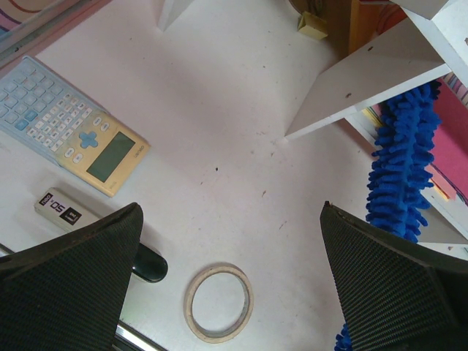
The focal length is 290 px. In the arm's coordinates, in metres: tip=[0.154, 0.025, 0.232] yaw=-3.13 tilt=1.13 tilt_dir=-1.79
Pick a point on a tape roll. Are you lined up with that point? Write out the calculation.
Tape roll: at (210, 336)
Where the gripper would land, going straight down: (149, 222)
Offset right in the picture ≈ 0.080 m
Offset up in the picture ≈ -0.138 m
Picture right, in the arm's axes = (cos(yaw), sin(yaw)) = (cos(-3.13), sin(-3.13)) = (-1.000, -0.012)
Picture up, in the arm's axes = (-sin(yaw), cos(yaw)) = (0.012, -1.000)
Move = offset right × picture right + offset up × picture up = 0.080 × (-1.000, -0.012) + (-0.138) × (0.012, -1.000) = (-0.082, 0.137) m
New position = tip + move = (0.154, 0.025) + (-0.082, 0.137) = (0.072, 0.162) m
Length of the move = √((-0.082)² + 0.137²) = 0.160 m
Lined up (within 0.02 m)? 0.160 ≥ 0.02, so no
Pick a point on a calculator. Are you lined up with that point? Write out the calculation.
Calculator: at (46, 113)
Where the gripper would land, going straight down: (149, 222)
Offset right in the picture ≈ -0.118 m
Offset up in the picture ≈ 0.113 m
Picture right, in the arm's axes = (cos(yaw), sin(yaw)) = (cos(-3.13), sin(-3.13)) = (-1.000, -0.012)
Picture up, in the arm's axes = (-sin(yaw), cos(yaw)) = (0.012, -1.000)
Move = offset right × picture right + offset up × picture up = -0.118 × (-1.000, -0.012) + 0.113 × (0.012, -1.000) = (0.119, -0.112) m
New position = tip + move = (0.154, 0.025) + (0.119, -0.112) = (0.273, -0.087) m
Length of the move = √(0.119² + (-0.112)²) = 0.163 m
Lined up (within 0.02 m)? 0.163 ≥ 0.02, so no
